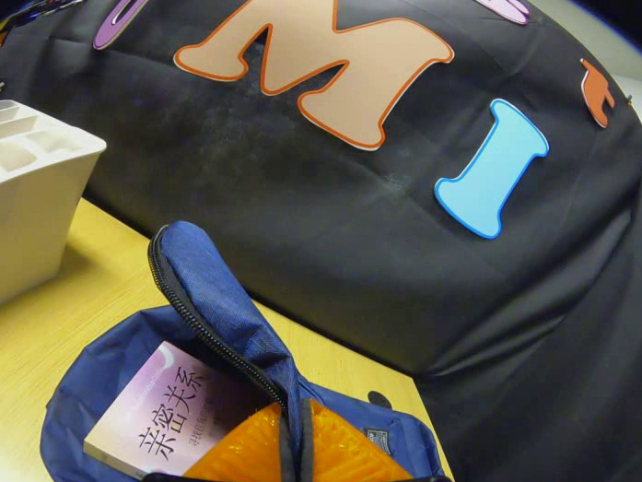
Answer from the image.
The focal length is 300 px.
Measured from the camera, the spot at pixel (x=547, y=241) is 49.6 centimetres away.
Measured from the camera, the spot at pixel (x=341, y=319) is 55.1 centimetres away.
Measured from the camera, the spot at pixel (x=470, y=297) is 53.7 centimetres away.
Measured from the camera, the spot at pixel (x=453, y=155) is 45.4 centimetres away.
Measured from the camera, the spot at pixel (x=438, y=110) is 42.7 centimetres away.
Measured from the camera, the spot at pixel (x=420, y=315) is 54.9 centimetres away.
